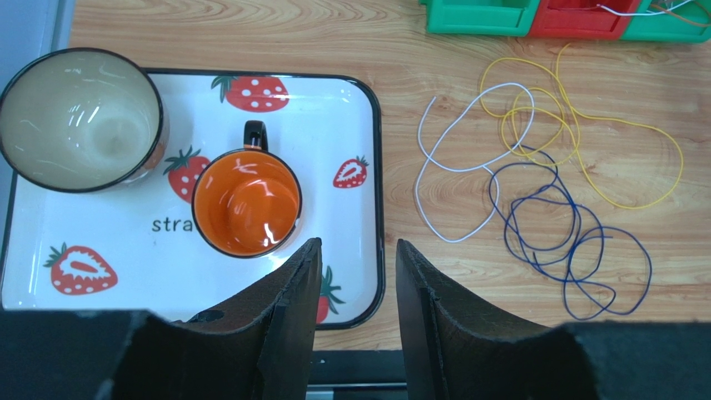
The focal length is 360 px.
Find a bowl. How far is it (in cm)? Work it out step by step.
Location: (79, 119)
Edges: (81, 48), (81, 191)
Span in the image = 191 − 48 = 143 px
Actual span ≈ 12.5 cm
Distance from the camera = focal length × actual span / span in the image = 360 × 12.5 / 143 = 31.5 cm
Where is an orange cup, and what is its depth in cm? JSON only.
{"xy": [247, 203], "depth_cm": 36.8}
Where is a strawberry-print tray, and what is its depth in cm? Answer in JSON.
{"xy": [359, 125], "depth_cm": 39.8}
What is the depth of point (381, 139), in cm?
39.0
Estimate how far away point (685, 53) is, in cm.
47.5
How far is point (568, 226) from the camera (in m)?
0.416
